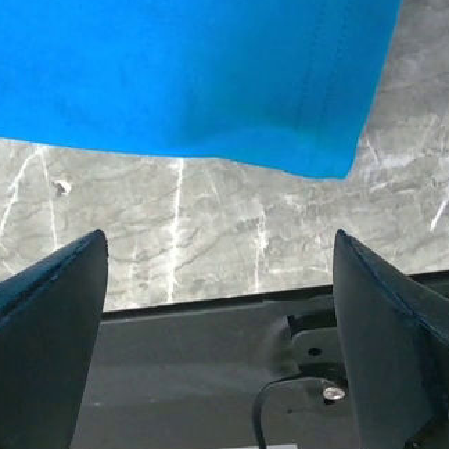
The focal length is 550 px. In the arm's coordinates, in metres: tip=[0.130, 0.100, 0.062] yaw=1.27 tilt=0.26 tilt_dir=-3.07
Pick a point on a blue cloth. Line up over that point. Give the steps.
Blue cloth: pixel (175, 2)
Where the gripper would land: (237, 143)
Offset right in the image ≈ -0.019 m
Offset up in the image ≈ 0.048 m
Image right, in the arm's axes = (cos(yaw), sin(yaw)) = (cos(1.27), sin(1.27)) = (0.296, 0.955)
Image up, in the arm's axes = (-sin(yaw), cos(yaw)) = (-0.955, 0.296)
Move = offset right × image right + offset up × image up = -0.019 × (0.296, 0.955) + 0.048 × (-0.955, 0.296) = (-0.051, -0.004) m
New position = tip + move = (0.130, 0.100) + (-0.051, -0.004) = (0.079, 0.096) m
Distance to move = √((-0.051)² + (-0.004)²) = 0.051 m
Lined up to begin with (within 0.02 m)? 0.051 ≥ 0.02, so no
